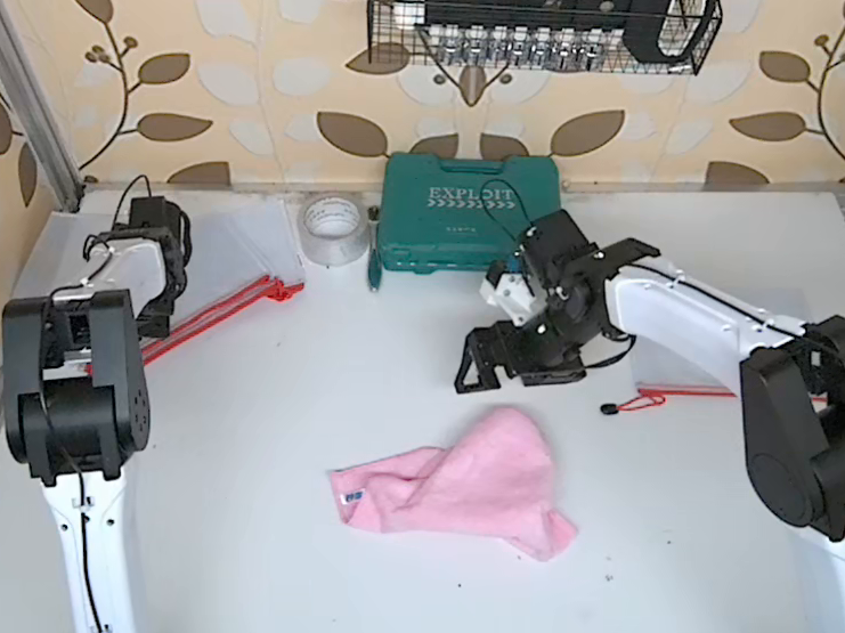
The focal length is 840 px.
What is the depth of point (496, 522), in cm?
85.4
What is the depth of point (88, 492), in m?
0.630
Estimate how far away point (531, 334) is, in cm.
87.8
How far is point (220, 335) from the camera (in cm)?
106.2
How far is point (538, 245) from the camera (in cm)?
85.6
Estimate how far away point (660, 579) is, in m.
0.882
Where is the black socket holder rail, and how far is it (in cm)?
(551, 15), 85.7 cm
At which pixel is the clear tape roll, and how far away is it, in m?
(333, 229), 1.178 m
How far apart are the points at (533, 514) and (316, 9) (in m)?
0.644
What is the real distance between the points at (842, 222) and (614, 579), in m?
0.646
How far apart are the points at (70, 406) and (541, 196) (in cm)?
74.2
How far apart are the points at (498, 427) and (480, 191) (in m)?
0.360
